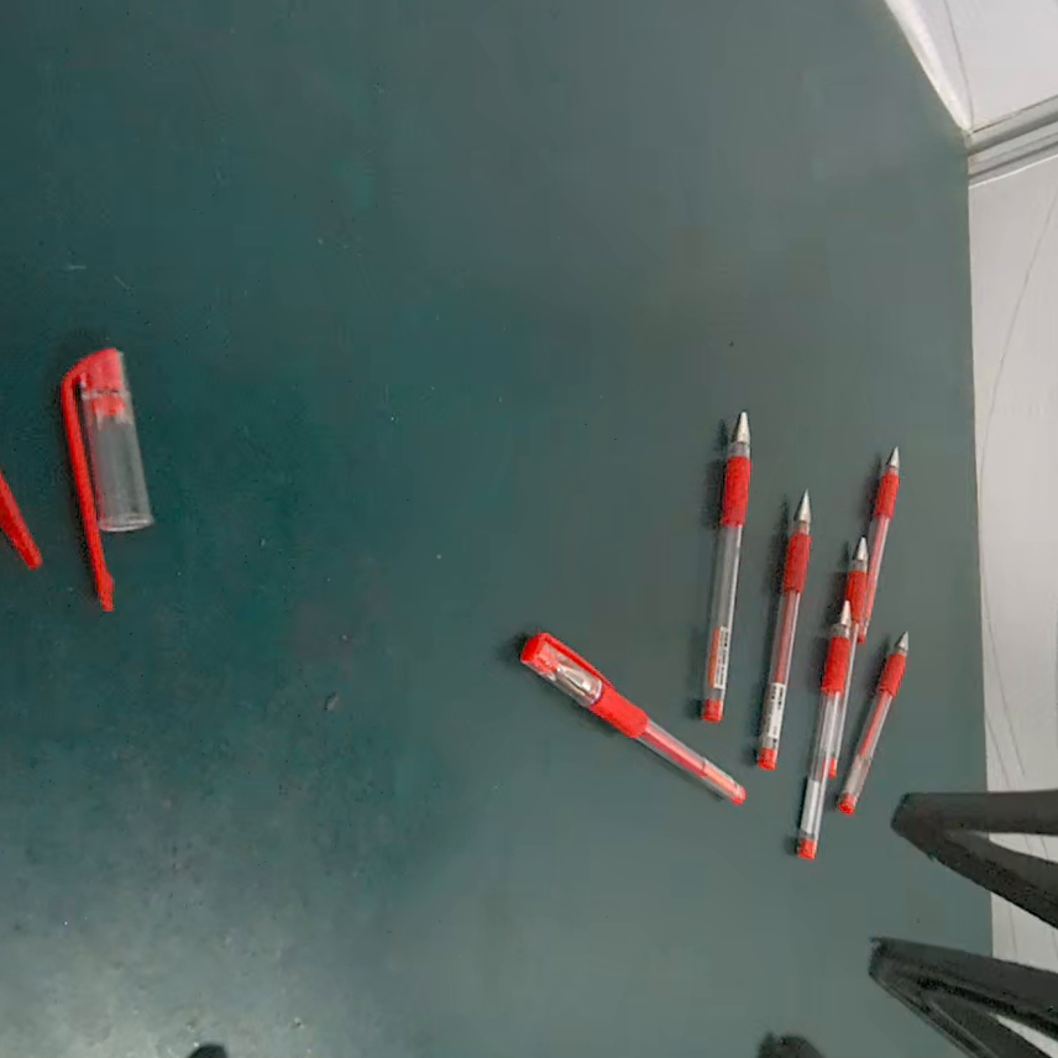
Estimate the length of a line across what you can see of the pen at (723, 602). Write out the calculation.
True span: about 13.4 cm
Edges: (712, 722), (743, 413)
Span in the image = sqrt((743 - 712)^2 + (722 - 413)^2) = 311 px
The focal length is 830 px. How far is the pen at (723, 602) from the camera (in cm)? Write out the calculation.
Distance from the camera = focal length * true span / span in the image = 830 * 13.4 / 311 = 35.8 cm
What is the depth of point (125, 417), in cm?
17.8
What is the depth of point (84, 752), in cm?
17.4
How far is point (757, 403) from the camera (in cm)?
40.2
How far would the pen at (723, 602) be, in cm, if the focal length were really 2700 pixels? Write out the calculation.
Distance from the camera = focal length * true span / span in the image = 2700 * 13.4 / 311 = 116.3 cm
